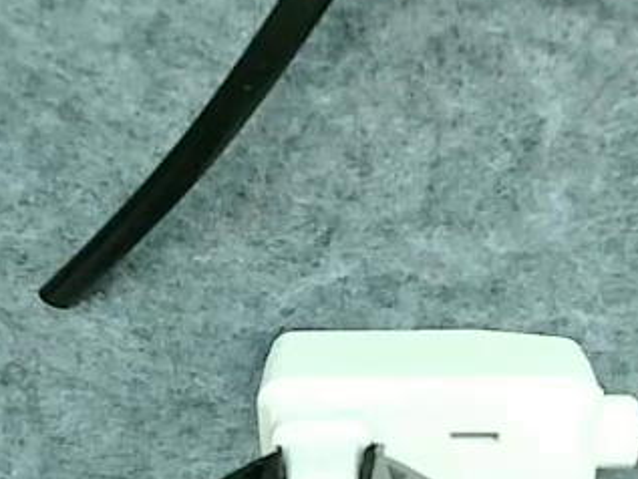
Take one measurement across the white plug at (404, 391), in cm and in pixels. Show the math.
Actual size ≈ 5.8 cm
Opposite edges: (274, 346), (620, 466)
Apparent size = √((620 − 274)² + (466 − 346)²) = 366 px
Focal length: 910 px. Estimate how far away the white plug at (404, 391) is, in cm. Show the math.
Depth = focal length × actual size ÷ apparent size = 910 × 5.8 ÷ 366 = 14.4 cm
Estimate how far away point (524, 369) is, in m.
0.13
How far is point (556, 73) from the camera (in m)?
0.13
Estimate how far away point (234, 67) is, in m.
0.12
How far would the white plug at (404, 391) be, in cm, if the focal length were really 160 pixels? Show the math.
Depth = focal length × actual size ÷ apparent size = 160 × 5.8 ÷ 366 = 2.5 cm
